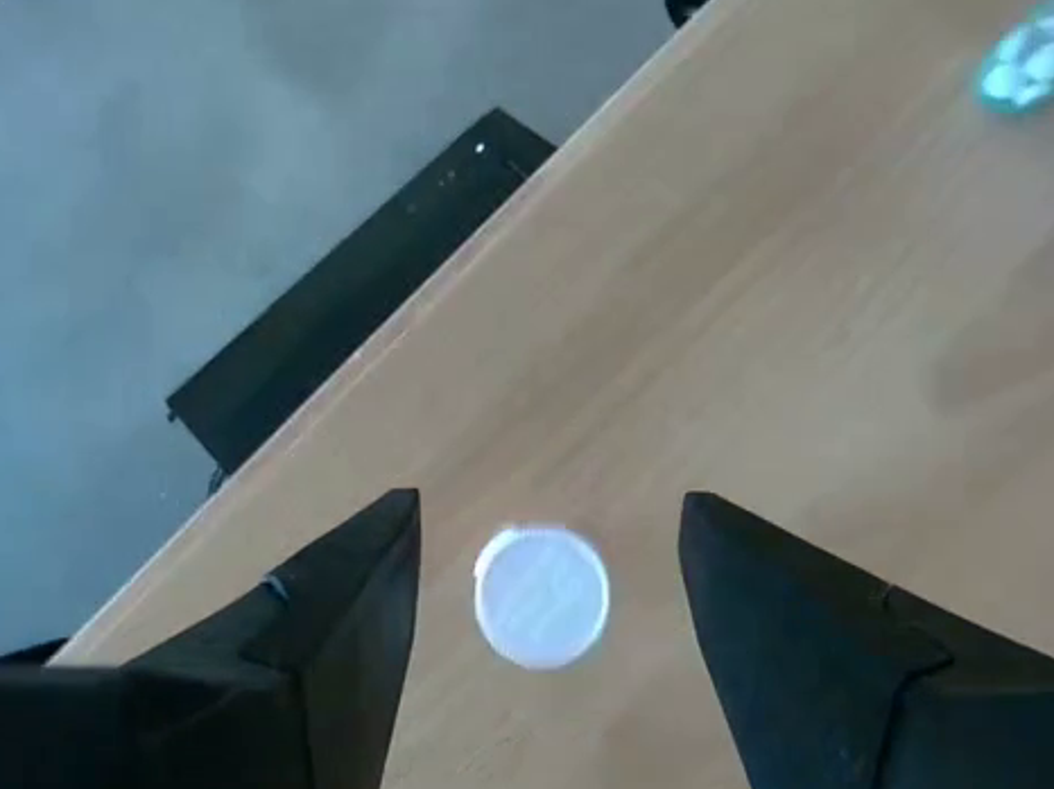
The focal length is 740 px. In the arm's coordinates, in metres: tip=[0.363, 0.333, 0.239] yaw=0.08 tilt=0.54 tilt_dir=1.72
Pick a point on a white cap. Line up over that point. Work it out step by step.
White cap: pixel (541, 575)
Spot straight below the gripper: (557, 530)
Offset right in the picture ~ -0.004 m
Offset up in the picture ~ -0.009 m
Picture right, in the arm's axes = (cos(yaw), sin(yaw)) = (cos(0.08), sin(0.08)) = (0.997, 0.080)
Picture up, in the arm's axes = (-sin(yaw), cos(yaw)) = (-0.080, 0.997)
Move = offset right * picture right + offset up * picture up = -0.004 * (0.997, 0.080) + (-0.009) * (-0.080, 0.997) = (-0.003, -0.009) m
Target = tip + move = (0.363, 0.333) + (-0.003, -0.009) = (0.360, 0.324) m
Length of the move = sqrt((-0.003)**2 + (-0.009)**2) = 0.009 m
Lined up already (within 0.02 m)? 0.009 < 0.02, so yes
